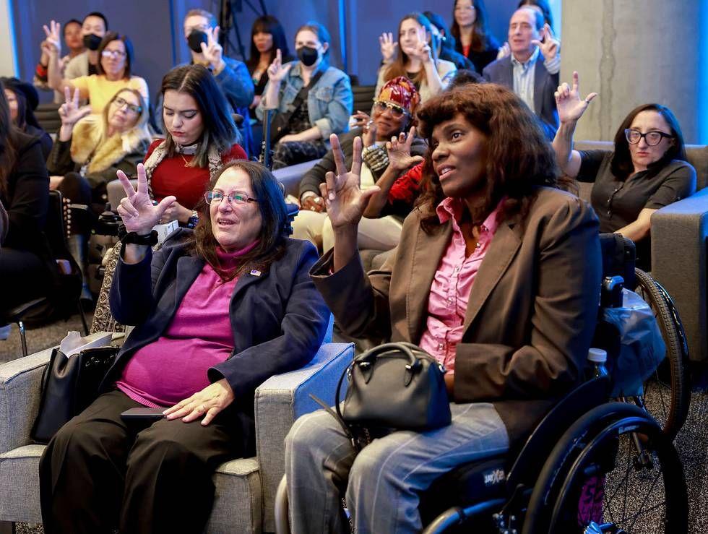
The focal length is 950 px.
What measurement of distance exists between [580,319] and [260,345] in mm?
883

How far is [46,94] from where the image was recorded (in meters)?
9.90

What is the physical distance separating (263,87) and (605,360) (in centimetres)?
552

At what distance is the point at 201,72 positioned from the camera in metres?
3.57

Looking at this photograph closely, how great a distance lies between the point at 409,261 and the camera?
228 cm

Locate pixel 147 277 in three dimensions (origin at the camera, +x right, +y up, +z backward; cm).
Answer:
(-57, -3, -261)

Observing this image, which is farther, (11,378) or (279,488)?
(11,378)

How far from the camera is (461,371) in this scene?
2025 millimetres

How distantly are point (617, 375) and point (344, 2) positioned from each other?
774 cm

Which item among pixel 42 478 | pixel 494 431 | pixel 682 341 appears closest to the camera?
pixel 494 431

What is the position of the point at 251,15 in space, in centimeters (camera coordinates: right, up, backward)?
(-105, 258, -970)

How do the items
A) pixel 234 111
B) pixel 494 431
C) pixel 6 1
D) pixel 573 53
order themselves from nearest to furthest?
pixel 494 431
pixel 573 53
pixel 234 111
pixel 6 1

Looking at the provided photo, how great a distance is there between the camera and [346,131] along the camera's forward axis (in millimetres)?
6137

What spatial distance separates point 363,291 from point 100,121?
3725 mm

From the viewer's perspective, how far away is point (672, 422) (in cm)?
298

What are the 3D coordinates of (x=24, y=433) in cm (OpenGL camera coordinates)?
(-89, -45, -256)

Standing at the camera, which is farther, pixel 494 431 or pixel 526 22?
pixel 526 22

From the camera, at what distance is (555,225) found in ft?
6.65

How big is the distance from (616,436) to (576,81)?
2157 millimetres

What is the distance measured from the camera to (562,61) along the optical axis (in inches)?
196

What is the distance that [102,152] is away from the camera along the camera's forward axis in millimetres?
5430

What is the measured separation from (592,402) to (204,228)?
128cm
